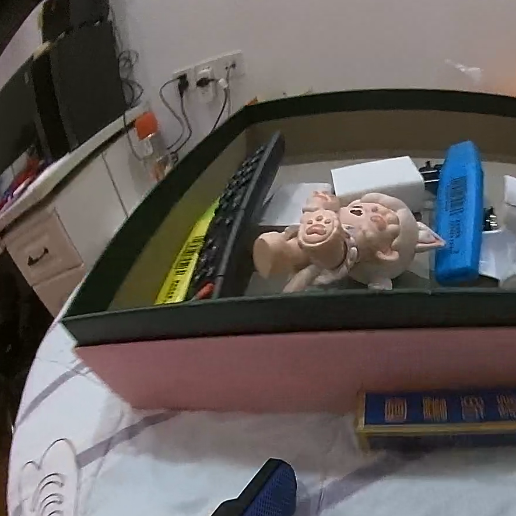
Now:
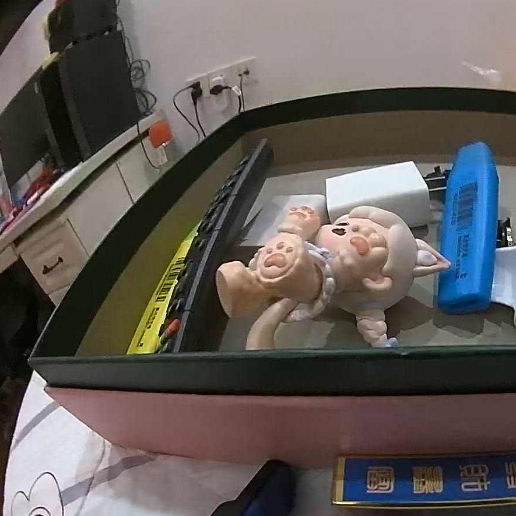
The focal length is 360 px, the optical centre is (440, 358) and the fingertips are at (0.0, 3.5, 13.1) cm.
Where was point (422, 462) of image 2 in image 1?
[429, 395]
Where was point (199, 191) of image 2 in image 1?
[210, 177]
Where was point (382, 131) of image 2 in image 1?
[379, 128]
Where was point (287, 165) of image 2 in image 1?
[294, 156]
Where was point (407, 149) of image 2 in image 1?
[402, 145]
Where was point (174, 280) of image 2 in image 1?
[194, 255]
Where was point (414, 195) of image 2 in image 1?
[414, 184]
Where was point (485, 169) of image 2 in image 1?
[473, 164]
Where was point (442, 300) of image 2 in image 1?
[438, 273]
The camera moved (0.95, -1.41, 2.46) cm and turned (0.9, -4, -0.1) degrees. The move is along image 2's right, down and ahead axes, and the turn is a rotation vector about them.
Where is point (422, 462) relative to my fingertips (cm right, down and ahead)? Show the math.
Match in image 1: (429, 395)
Lens distortion: small
Without the rotation = (429, 395) rotated by (-0.9, 4, 0.1) degrees = (454, 401)
Disparity in y = 401 - 462 = -61 px
Pixels from centre = 401 - 358 = 43 px
Depth = (focal length * move down - pixels from centre * move ahead) / disparity = (360 * (-1.41) - 43 * 2.46) / (-61) = (-507.6 - 105.78) / (-61) = -613.38 / (-61) = 10.1 cm
Right of the camera = (x - centre x) * depth / focal length = (422 - 440) * 10.1 / 360 = -0.5 cm
Down from the camera = (y - centre y) * depth / focal length = (462 - 358) * 10.1 / 360 = 2.9 cm
Offset = (right, down, depth) - fingertips = (-0.5, 2.9, 10.1) - (0.0, 3.5, 13.1) = (-0.5, -0.6, -3.0) cm
Between the fingers? maybe
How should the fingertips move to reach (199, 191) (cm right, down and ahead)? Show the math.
Match in image 1: (210, 177)
Lens distortion: large, but it has little effect on this depth
Without the rotation = (210, 177) rotated by (-0.9, 4, 0.1) degrees = (246, 191)
Disparity in x = 246 - 199 = 47 px
Pixels from centre = 246 - 440 = -194 px
Depth = (focal length * move right - pixels from centre * move ahead) / disparity = (360 * 0.95 - (-194) * 2.46) / 47 = (342 - (-477.24)) / 47 = 819.24 / 47 = 17.4 cm
Right of the camera ≈ -15.5 cm
Down from the camera ≈ -10.7 cm
Offset = (right, down, depth) - fingertips = (-15.5, -10.7, 17.4) - (0.0, 3.5, 13.1) = (-15.5, -14.2, 4.3) cm
Between the fingers? no
